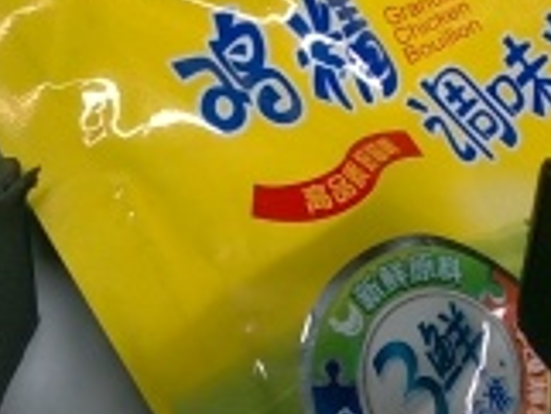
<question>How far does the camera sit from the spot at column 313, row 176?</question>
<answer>Depth: 111 millimetres.</answer>
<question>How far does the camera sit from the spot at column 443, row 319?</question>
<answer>Depth: 108 millimetres.</answer>
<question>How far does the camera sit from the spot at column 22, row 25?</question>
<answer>Depth: 99 millimetres.</answer>
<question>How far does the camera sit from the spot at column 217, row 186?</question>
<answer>Depth: 103 millimetres.</answer>
